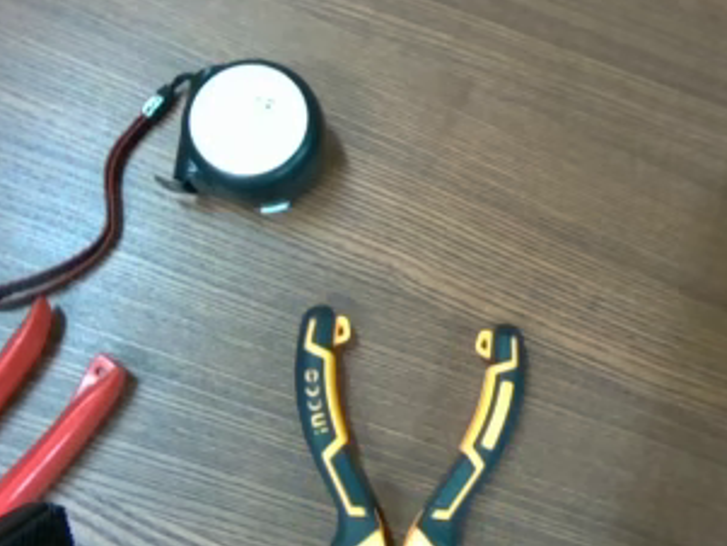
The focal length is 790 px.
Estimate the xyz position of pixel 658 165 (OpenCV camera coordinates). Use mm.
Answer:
(136, -50, 350)

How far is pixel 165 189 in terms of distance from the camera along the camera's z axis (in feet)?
1.095

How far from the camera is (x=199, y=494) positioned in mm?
312

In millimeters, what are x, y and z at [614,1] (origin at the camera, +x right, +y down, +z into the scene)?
(121, -131, 364)

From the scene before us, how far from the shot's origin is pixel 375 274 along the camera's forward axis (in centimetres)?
33.2

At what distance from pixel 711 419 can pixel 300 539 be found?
0.181 meters

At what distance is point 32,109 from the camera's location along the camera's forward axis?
1.106ft

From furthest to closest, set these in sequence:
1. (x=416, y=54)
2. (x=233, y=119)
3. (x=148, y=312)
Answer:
(x=416, y=54), (x=148, y=312), (x=233, y=119)

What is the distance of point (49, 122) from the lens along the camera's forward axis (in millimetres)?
336

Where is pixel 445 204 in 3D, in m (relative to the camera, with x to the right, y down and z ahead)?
(0.036, -0.030, 0.340)

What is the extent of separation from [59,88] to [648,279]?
0.265 meters

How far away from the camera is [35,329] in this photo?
0.308 meters

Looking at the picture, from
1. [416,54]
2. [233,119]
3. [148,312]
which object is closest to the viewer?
[233,119]

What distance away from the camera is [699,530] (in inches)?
12.57

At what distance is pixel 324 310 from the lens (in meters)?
0.313

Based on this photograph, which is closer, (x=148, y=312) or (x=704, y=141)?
(x=148, y=312)

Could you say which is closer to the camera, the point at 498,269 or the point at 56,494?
the point at 56,494

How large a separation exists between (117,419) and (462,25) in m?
0.225

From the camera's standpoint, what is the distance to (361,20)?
354 millimetres

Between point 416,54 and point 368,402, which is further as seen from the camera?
point 416,54

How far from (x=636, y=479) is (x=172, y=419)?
192mm

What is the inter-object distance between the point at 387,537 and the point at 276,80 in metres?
0.181

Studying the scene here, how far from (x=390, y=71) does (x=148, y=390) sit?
0.169m
